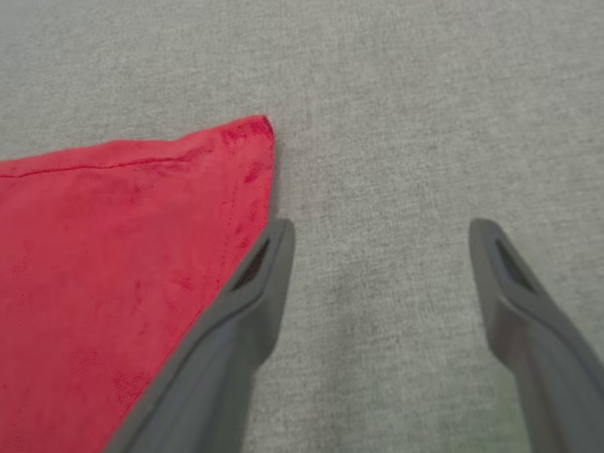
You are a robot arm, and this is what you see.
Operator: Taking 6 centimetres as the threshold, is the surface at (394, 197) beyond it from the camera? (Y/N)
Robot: Y
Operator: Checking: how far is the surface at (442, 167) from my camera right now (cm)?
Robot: 15.0
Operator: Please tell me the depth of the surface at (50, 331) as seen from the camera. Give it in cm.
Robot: 15.5
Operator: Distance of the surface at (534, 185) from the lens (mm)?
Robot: 138
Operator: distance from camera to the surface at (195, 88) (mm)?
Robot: 203
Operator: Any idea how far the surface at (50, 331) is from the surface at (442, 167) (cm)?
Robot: 14.0
